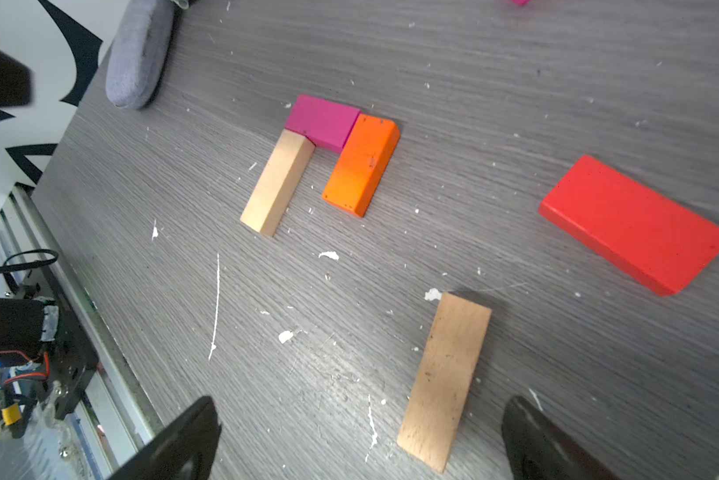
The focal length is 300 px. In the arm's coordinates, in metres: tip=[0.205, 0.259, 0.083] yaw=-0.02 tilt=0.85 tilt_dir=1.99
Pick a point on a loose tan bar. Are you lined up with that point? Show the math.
Loose tan bar: pixel (446, 382)
Going straight down, the gripper lands at: (419, 383)
Error right in the picture ≈ 0.014 m
Error up in the picture ≈ 0.000 m
Picture right, in the arm's axes = (cos(yaw), sin(yaw)) = (cos(-0.02), sin(-0.02)) = (1.000, -0.020)
Picture up, in the arm's axes = (-sin(yaw), cos(yaw)) = (0.020, 1.000)
Move = error right × picture right + error up × picture up = 0.014 × (1.000, -0.020) + 0.000 × (0.020, 1.000) = (0.014, 0.000) m
Target = tip + move = (0.205, 0.259) + (0.014, 0.000) = (0.219, 0.259) m
Distance to move = √(0.014² + 0.000²) = 0.014 m
Lined up (within 0.02 m)? 0.014 < 0.02, so yes
